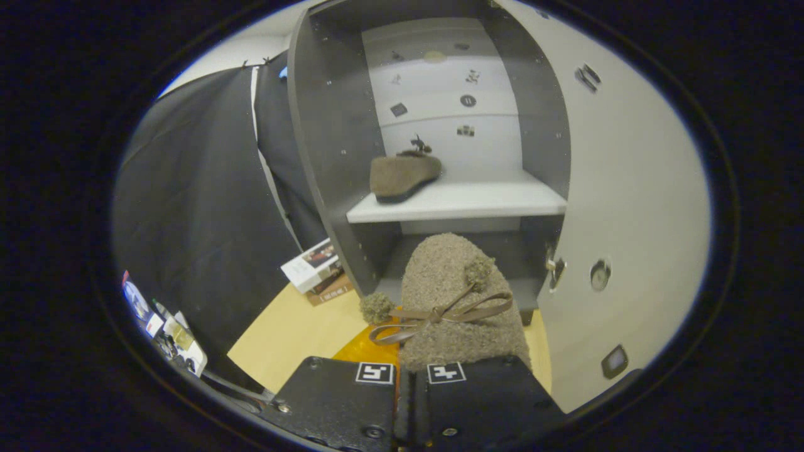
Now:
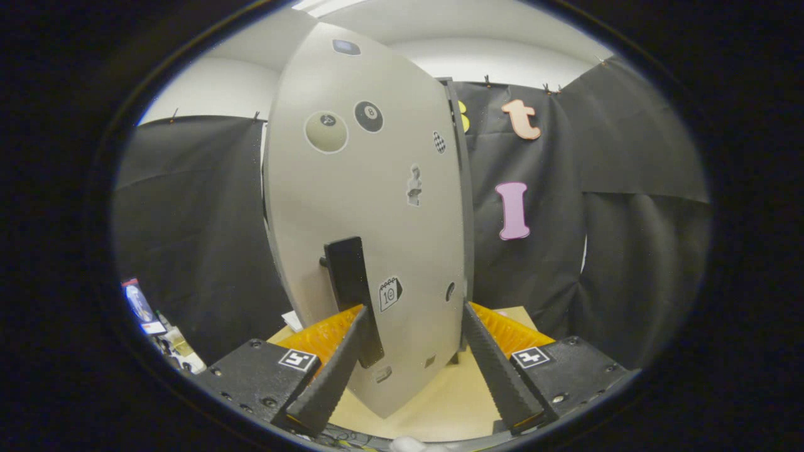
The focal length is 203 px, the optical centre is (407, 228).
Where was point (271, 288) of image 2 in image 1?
[272, 234]
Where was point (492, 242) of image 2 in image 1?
hidden
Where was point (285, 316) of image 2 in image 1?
[285, 268]
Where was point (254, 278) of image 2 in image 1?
[253, 230]
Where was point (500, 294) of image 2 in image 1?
hidden
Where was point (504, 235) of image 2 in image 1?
hidden
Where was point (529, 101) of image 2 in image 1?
out of view
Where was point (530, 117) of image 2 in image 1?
out of view
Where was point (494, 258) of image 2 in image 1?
hidden
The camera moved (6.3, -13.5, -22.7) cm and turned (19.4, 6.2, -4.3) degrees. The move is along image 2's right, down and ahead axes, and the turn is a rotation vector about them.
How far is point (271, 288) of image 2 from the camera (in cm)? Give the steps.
Same point in image 1: (272, 234)
Lens distortion: too large to triangulate
Estimated depth ≈ 91.9 cm
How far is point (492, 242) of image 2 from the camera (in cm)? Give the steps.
Same point in image 1: hidden, so can't triangulate
Estimated depth ≈ 89.2 cm
